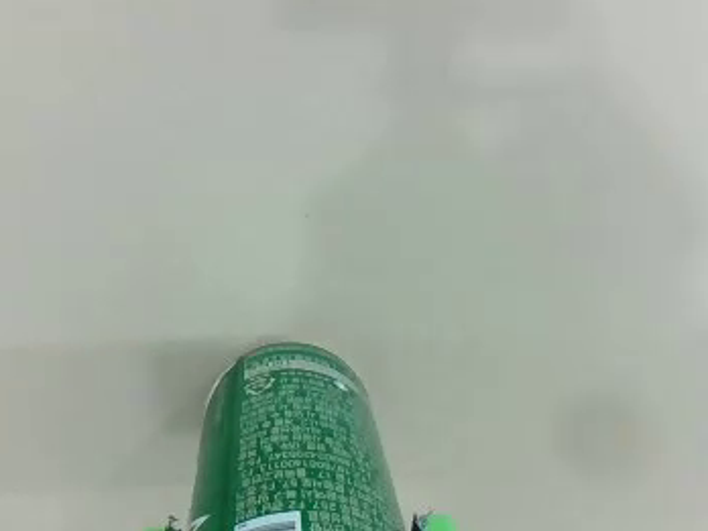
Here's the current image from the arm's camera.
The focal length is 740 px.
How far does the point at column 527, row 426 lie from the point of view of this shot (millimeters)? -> It's about 238mm away.
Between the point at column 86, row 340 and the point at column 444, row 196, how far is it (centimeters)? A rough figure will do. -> The distance is about 12cm.
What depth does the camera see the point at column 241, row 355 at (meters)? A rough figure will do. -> I'd say 0.22m.
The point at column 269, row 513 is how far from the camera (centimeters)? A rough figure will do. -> Estimated at 13cm.
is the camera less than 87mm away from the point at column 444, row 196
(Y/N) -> N
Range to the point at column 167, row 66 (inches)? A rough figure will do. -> It's about 8in away.
